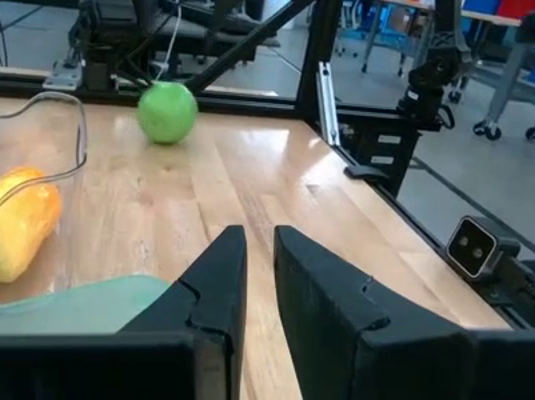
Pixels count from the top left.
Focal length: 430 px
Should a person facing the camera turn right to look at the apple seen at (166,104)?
Yes
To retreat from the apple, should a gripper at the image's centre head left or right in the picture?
Right
